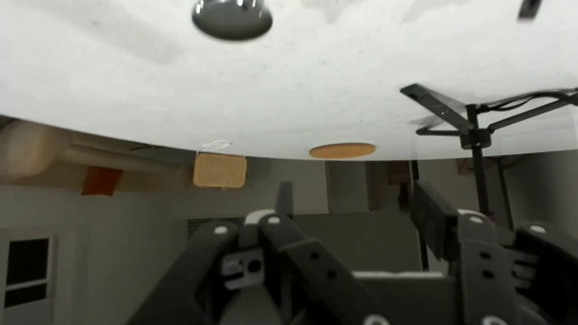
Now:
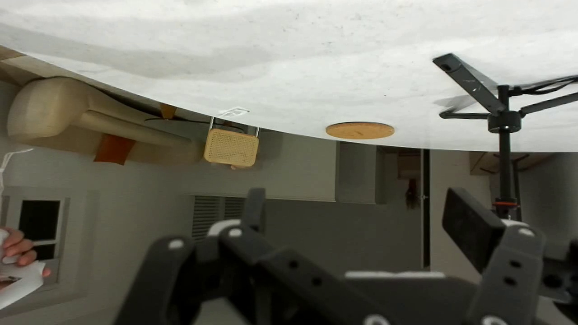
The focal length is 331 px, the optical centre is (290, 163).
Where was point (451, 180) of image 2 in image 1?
[441, 181]
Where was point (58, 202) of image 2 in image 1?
[46, 240]
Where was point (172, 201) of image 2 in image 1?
[165, 228]
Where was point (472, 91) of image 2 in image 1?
[441, 114]
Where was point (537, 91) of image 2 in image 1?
[502, 108]
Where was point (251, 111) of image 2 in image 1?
[233, 143]
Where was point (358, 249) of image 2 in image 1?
[356, 259]
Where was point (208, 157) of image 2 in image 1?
[197, 181]
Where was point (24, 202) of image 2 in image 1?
[12, 243]
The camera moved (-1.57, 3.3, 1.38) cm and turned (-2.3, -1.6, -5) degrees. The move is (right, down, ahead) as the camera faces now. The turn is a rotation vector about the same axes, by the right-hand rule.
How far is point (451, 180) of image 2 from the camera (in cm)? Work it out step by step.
Match in image 1: (441, 181)
Lens distortion: small
Corrected for the turn = (441, 181) rotated by (2.3, 1.6, 5) degrees = (450, 181)
Disparity in x = 450 - 451 = -1 px, too small to triangulate
Estimated depth ≈ 511.9 cm
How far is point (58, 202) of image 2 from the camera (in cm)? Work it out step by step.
Match in image 1: (46, 240)
Lens distortion: small
Corrected for the turn = (46, 240) rotated by (2.3, 1.6, 5) degrees = (57, 204)
Disparity in y = 204 - 202 = 2 px, too small to triangulate
Estimated depth ≈ 439.9 cm
